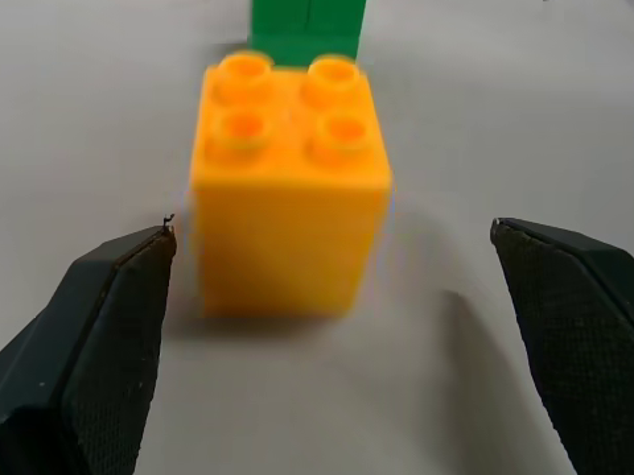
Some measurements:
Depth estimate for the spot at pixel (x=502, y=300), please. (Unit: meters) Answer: 0.109
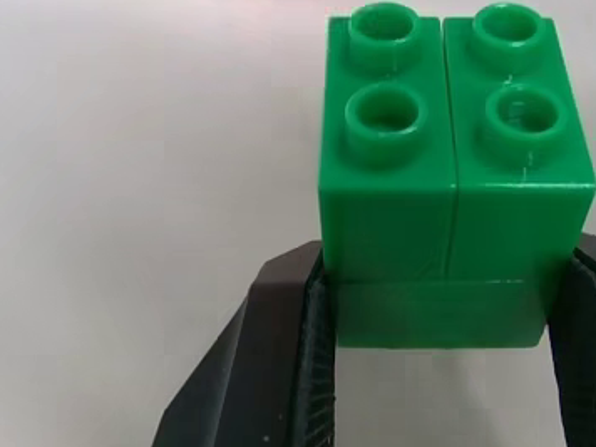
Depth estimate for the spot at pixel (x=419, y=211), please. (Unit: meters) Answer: 0.079
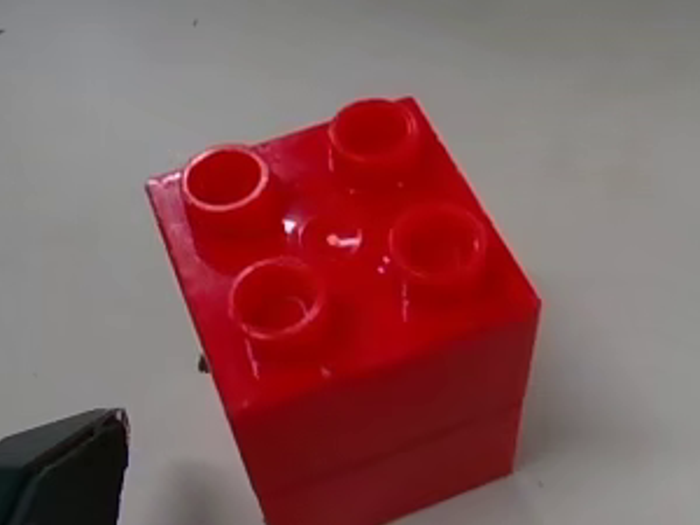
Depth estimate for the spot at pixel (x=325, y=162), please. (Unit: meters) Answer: 0.098
